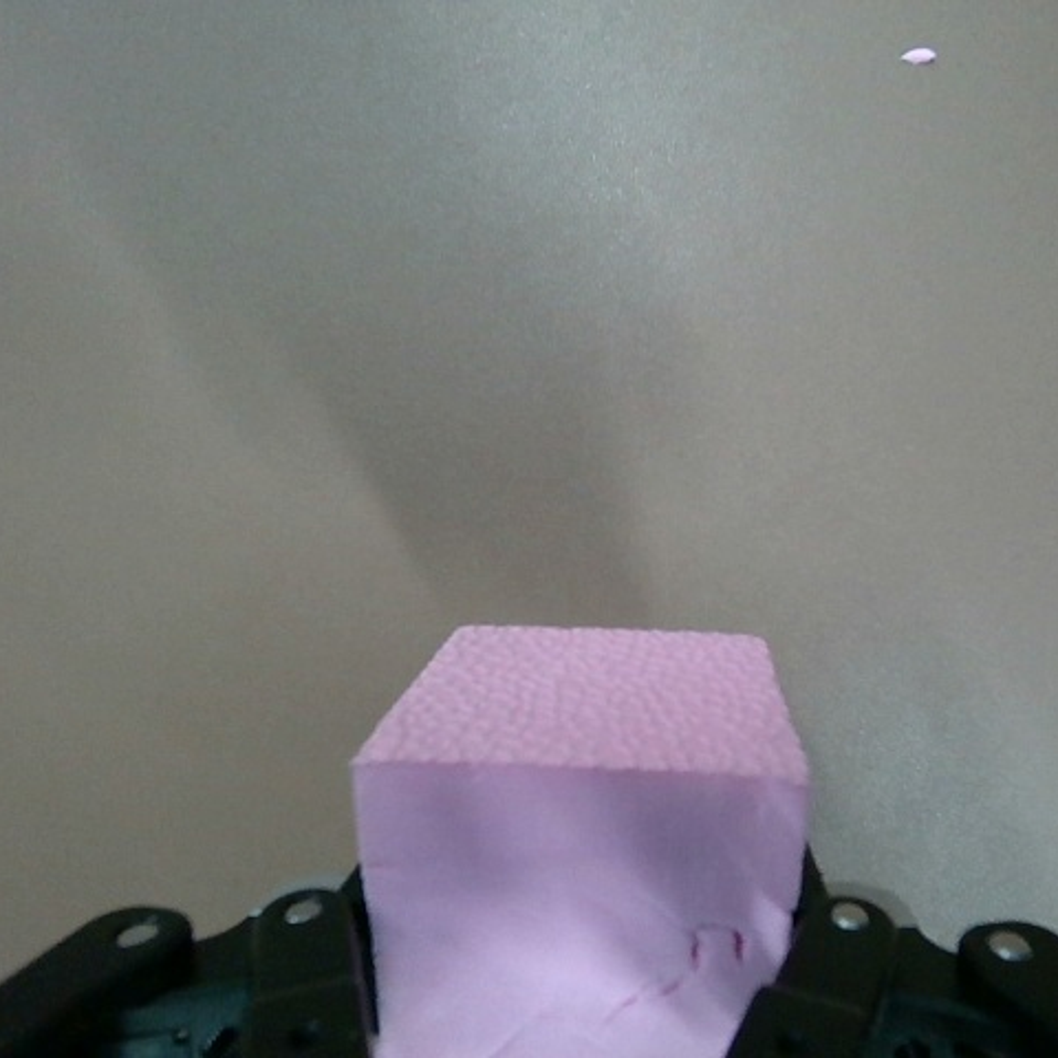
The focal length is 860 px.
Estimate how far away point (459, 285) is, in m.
0.252
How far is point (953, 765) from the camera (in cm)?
26.8
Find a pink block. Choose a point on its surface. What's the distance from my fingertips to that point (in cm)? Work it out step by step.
Where the fingertips would meet: pixel (601, 861), depth: about 16.4 cm
Pink block: pixel (583, 799), depth: about 11.1 cm
Forward = object depth - fingertip depth = 11.1 - 16.4 = -5.3 cm
Right of the fingertips: about 0.1 cm
Down from the fingertips: about -2.8 cm
Straight-line distance = sqrt(forward^2 + right^2 + down^2) = sqrt((-5.3)^2 + 0.1^2 + (-2.8)^2) = 6.0 cm
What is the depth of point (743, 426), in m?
0.254
